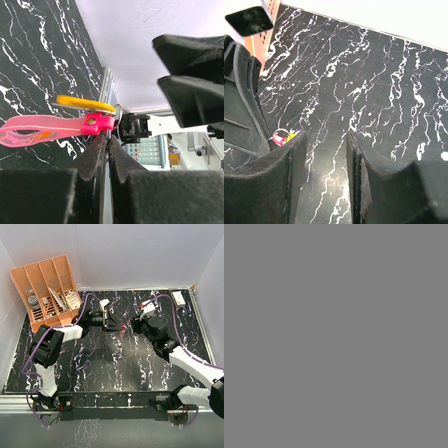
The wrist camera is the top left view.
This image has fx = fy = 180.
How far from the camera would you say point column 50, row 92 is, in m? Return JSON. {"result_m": 0.352}
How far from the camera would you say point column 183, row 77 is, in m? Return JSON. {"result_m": 0.146}
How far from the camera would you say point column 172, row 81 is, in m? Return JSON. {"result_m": 0.141}
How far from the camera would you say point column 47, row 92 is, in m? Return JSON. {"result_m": 0.344}
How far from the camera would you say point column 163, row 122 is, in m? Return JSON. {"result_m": 0.527}
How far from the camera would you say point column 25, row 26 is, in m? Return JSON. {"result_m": 0.306}
